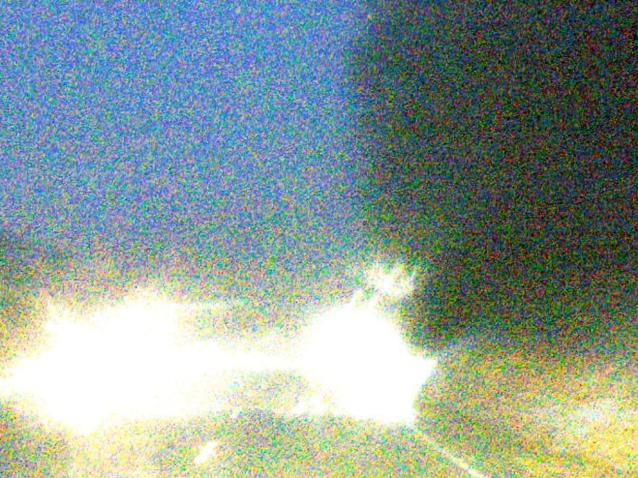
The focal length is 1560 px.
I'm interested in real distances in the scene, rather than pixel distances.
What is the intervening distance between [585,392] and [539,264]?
20579mm

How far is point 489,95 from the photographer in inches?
1575

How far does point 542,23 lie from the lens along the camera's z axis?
30062mm

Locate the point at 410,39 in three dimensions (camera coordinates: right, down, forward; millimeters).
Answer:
(2013, -4191, 34749)

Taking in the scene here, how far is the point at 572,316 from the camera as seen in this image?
3874 cm

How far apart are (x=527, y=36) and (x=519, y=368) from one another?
313 inches

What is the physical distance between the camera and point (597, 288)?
3462cm

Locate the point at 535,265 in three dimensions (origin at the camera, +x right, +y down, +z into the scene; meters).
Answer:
(6.31, 0.74, 45.44)

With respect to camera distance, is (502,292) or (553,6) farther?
(502,292)

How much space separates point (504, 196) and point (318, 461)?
27400 millimetres

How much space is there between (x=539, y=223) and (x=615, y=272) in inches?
465

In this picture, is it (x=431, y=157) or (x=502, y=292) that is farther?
(x=431, y=157)

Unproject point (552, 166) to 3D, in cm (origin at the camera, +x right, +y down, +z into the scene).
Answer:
(566, -166, 3798)

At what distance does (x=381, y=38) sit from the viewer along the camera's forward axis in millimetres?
34514

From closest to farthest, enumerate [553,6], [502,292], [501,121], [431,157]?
1. [553,6]
2. [501,121]
3. [502,292]
4. [431,157]

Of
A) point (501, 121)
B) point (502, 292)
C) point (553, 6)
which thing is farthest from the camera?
point (502, 292)

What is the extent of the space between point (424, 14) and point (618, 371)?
35.2 ft

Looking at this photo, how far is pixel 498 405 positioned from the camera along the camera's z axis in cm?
3091

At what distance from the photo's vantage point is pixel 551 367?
31.3 metres

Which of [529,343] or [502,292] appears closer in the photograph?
[529,343]

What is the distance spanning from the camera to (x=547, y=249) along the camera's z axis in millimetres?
44067

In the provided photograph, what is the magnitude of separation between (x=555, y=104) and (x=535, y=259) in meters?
14.1

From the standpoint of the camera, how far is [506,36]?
32.4 meters
